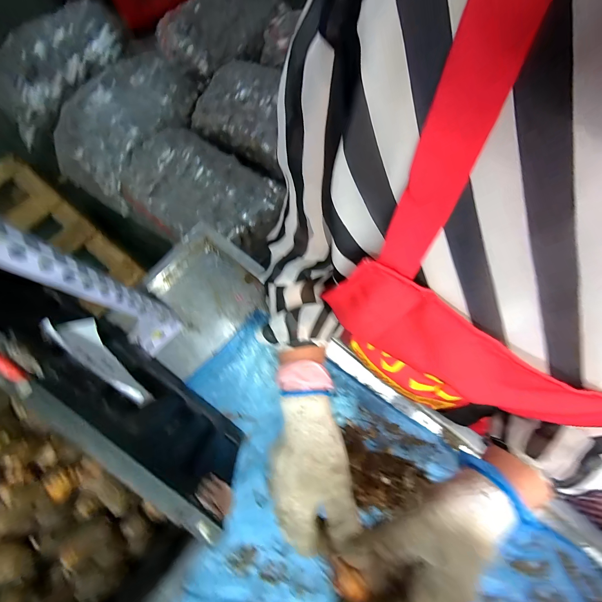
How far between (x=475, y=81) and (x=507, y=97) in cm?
1.5

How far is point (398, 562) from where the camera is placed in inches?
9.29

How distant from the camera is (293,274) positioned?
29.8 cm

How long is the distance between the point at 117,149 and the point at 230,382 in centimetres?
99.4

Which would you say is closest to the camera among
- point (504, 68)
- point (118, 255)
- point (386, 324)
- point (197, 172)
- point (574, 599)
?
point (504, 68)

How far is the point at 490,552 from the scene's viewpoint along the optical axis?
22.8 centimetres

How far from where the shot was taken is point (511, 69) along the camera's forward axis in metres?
0.106

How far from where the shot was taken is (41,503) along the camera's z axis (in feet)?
1.031

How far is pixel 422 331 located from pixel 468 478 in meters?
0.173

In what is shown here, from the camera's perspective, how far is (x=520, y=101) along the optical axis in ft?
0.366

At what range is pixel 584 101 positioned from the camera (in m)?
0.104

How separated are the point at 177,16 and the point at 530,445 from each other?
4.747 ft

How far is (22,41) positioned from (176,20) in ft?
1.676

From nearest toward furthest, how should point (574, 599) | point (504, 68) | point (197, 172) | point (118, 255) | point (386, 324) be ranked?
point (504, 68), point (386, 324), point (574, 599), point (197, 172), point (118, 255)

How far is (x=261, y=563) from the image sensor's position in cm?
38.1

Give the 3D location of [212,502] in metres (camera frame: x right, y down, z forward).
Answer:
(-0.069, 0.157, 0.212)

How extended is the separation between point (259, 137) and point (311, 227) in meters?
0.889

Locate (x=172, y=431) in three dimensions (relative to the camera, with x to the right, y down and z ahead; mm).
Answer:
(-144, 147, 306)

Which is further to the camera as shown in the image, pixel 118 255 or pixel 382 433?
pixel 118 255

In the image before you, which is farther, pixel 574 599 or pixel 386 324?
pixel 574 599

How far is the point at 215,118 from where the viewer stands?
0.980 metres

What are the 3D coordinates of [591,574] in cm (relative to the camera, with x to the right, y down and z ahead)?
(41.3, 38.8, 38.6)

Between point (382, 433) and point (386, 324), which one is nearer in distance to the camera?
point (386, 324)
